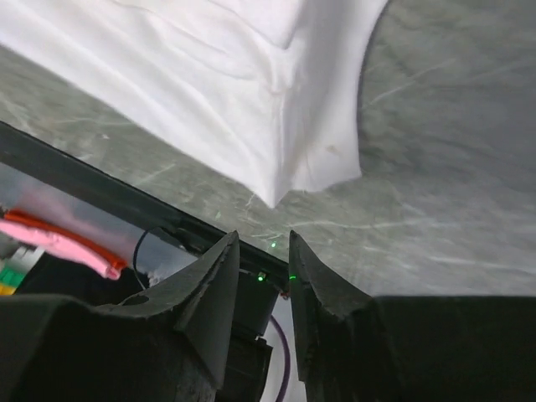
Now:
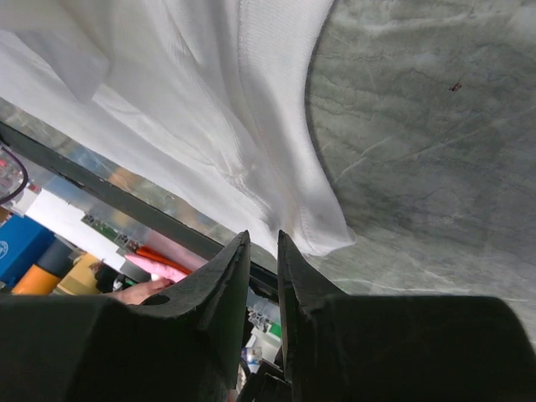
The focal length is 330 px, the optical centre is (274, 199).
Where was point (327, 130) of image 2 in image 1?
[388, 48]
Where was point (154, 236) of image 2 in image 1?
[42, 193]
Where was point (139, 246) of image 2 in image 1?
[6, 210]
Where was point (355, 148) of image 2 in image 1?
[407, 71]
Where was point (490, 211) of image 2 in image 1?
[505, 138]
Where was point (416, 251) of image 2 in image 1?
[406, 184]
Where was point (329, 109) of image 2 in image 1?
[405, 22]
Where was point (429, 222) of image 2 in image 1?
[439, 152]
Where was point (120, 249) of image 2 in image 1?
out of view
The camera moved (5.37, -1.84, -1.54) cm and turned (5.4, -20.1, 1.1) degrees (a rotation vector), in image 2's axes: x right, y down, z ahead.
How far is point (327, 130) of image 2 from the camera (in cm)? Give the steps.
In image 1: (388, 48)
Lens distortion: small
Without the rotation = (388, 48) rotated by (-5.4, 20.1, -1.1) degrees = (530, 54)
Shift in x = 530 − 327 = 203 px
Pixels from centre = 530 − 274 = 256 px
Depth = (focal length × move right − pixels from centre × move ahead) ÷ shift = (330 × 5.37 − 256 × (-1.54)) ÷ 203 = (1772.1 − (-394.24)) ÷ 203 = 2166.34 ÷ 203 = 10.7 cm
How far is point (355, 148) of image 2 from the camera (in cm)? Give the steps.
In image 1: (407, 71)
Lens distortion: small
Without the rotation = (407, 71) rotated by (-5.4, 20.1, -1.1) degrees = (560, 76)
Shift in x = 560 − 355 = 205 px
Pixels from centre = 560 − 274 = 286 px
Depth = (focal length × move right − pixels from centre × move ahead) ÷ shift = (330 × 5.37 − 286 × (-1.54)) ÷ 205 = (1772.1 − (-440.44)) ÷ 205 = 2212.54 ÷ 205 = 10.8 cm
